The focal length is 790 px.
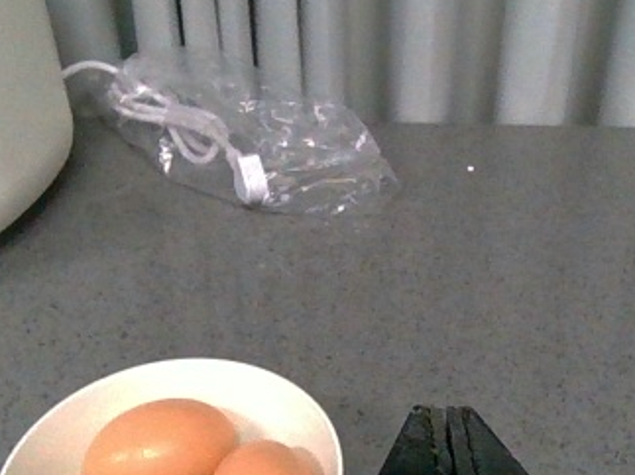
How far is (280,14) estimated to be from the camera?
621 mm

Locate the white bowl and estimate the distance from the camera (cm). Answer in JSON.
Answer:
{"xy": [48, 466], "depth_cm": 29.1}

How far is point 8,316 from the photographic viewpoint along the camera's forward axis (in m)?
0.433

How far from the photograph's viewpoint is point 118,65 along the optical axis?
65.8cm

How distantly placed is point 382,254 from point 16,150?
0.741ft

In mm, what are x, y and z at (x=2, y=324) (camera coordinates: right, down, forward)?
(-167, 47, 426)

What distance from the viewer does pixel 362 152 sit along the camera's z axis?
21.05 inches

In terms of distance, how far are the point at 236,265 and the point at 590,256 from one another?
217 millimetres

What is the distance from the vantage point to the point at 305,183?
52.3 cm

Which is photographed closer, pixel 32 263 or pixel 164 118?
pixel 32 263

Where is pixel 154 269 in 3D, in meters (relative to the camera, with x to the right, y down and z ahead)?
(-0.096, 0.020, 0.471)

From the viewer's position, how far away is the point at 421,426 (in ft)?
0.304

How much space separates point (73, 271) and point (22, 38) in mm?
142

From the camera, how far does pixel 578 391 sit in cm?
36.8

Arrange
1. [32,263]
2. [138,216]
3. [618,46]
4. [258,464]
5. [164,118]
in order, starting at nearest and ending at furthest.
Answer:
[258,464] → [32,263] → [138,216] → [164,118] → [618,46]

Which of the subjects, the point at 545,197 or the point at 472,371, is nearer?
the point at 472,371

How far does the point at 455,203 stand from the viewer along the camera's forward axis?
0.538 m

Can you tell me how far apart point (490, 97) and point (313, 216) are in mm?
248
